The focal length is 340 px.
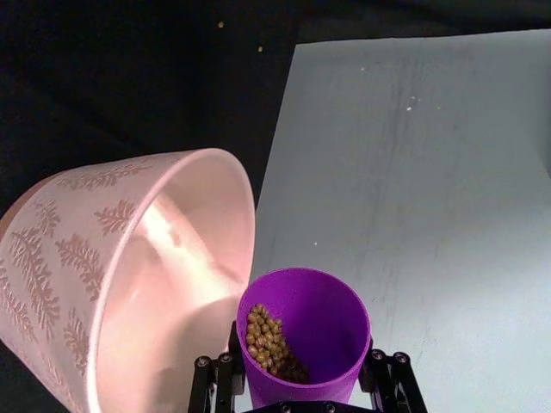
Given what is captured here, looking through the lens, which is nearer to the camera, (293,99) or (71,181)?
(71,181)

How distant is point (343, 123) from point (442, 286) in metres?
0.392

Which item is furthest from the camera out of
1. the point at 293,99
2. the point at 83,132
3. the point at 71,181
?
the point at 293,99

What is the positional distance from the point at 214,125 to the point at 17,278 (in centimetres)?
21.1

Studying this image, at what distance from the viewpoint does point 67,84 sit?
163 mm

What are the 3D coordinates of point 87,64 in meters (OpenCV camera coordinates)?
(-0.096, -0.073, 0.171)

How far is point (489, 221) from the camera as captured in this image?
647 millimetres

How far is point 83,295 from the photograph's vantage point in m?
0.105

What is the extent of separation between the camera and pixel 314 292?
16.1 cm

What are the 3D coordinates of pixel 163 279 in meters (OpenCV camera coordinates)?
(-0.073, 0.047, 0.221)

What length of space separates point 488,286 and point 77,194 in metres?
0.703

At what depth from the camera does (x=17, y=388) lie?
167 mm

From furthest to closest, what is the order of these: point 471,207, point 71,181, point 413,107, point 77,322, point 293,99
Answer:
point 293,99 > point 413,107 > point 471,207 > point 71,181 > point 77,322

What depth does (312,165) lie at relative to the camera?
29.63 inches

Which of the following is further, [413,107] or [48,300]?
[413,107]

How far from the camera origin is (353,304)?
0.494 ft

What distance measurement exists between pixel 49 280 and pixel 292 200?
646 millimetres

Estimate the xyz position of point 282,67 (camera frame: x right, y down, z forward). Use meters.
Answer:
(0.010, -0.184, 0.445)

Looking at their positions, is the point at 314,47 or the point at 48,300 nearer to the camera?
the point at 48,300

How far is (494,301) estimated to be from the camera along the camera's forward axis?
620 millimetres

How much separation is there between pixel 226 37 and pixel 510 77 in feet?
2.193

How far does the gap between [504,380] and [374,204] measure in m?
0.386

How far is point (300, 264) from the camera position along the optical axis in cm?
71.6
